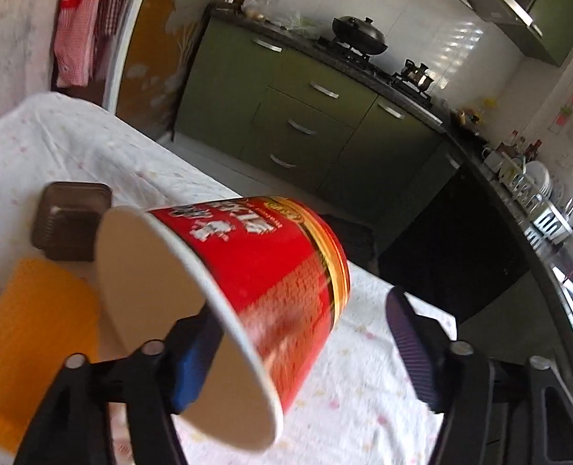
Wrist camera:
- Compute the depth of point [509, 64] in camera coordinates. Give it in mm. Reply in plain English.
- Its depth is about 1223 mm.
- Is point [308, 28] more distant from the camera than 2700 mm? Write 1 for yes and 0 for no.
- 0
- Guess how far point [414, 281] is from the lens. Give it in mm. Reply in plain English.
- It's 1054 mm away.
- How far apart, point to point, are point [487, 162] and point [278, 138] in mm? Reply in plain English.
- Looks like 1080 mm.
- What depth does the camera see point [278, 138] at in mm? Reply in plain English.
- The depth is 1400 mm.
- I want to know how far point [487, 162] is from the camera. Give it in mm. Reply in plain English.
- Close to 1138 mm.
